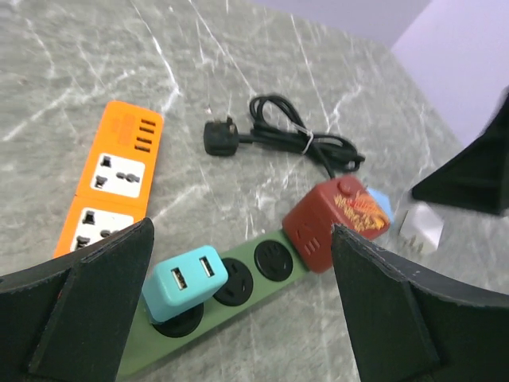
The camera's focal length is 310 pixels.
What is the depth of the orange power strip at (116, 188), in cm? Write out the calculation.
True span: about 5.0 cm
Edge pixels: (81, 176), (148, 199)
Apparent span = sqrt((148 - 81)^2 + (199 - 176)^2) = 71 px
Depth = focal length * true span / apparent span = 310 * 5.0 / 71 = 21.8 cm
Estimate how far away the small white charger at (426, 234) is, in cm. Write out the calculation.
True span: about 5.6 cm
Edge pixels: (406, 214), (438, 245)
Apparent span = sqrt((438 - 406)^2 + (245 - 214)^2) = 45 px
Depth = focal length * true span / apparent span = 310 * 5.6 / 45 = 38.6 cm
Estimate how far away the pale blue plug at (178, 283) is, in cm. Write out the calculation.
True span: about 5.0 cm
Edge pixels: (145, 300), (222, 262)
Apparent span = sqrt((222 - 145)^2 + (300 - 262)^2) = 86 px
Depth = focal length * true span / apparent span = 310 * 5.0 / 86 = 18.0 cm
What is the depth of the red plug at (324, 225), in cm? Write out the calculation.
True span: about 7.5 cm
Edge pixels: (294, 245), (370, 195)
Apparent span = sqrt((370 - 294)^2 + (245 - 195)^2) = 91 px
Depth = focal length * true span / apparent span = 310 * 7.5 / 91 = 25.5 cm
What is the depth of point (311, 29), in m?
0.641
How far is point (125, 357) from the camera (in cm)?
17.8
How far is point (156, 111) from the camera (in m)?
0.330
